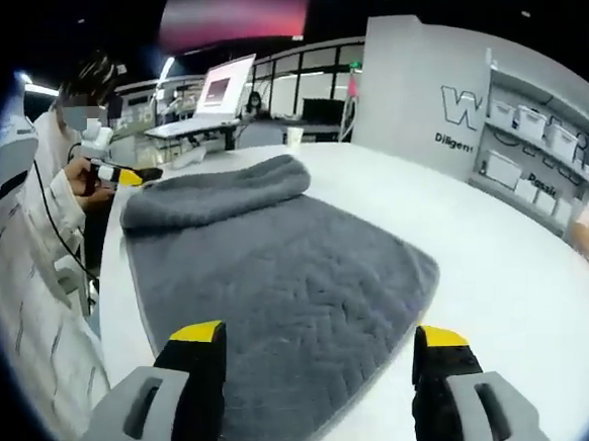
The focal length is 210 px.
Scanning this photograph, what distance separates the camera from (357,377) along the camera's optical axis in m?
0.125

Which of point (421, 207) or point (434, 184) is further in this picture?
point (434, 184)

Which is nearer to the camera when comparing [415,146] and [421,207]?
[421,207]

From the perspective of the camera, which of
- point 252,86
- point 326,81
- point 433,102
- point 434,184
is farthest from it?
point 252,86

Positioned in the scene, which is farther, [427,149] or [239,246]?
[427,149]

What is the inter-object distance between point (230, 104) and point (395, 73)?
258.8 cm

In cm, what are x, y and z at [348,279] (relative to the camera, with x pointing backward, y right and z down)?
(-22.4, 5.9, 6.5)

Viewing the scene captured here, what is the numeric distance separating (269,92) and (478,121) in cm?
483.7

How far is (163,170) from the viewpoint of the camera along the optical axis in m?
0.579

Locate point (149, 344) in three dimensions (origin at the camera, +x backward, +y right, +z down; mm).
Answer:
(-134, -134, 107)

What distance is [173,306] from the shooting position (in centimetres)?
17.5

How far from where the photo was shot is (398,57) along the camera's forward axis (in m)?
1.936

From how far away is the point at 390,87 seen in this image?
2.197 m

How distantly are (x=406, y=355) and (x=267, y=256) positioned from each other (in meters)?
0.186

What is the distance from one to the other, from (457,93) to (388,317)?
2.824m

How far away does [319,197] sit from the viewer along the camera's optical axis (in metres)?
0.421

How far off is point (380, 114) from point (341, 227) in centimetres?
275.6

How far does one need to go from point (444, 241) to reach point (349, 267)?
0.207 m

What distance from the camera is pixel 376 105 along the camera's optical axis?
7.915 feet

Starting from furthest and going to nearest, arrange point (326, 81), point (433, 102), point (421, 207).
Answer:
1. point (326, 81)
2. point (433, 102)
3. point (421, 207)

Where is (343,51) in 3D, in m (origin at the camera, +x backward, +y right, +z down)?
(-3.034, 0.834, -3.239)

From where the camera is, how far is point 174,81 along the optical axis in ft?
12.988

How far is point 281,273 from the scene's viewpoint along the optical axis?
0.755 ft
